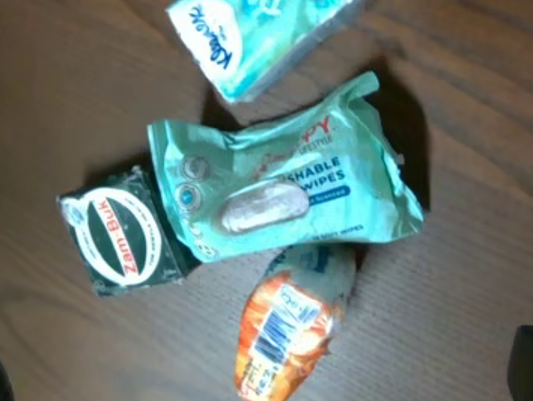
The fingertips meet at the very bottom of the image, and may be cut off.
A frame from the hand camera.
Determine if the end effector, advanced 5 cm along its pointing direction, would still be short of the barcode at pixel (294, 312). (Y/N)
Y.
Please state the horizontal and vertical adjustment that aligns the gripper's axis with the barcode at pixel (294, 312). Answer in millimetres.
It's 20 mm to the right and 52 mm down.
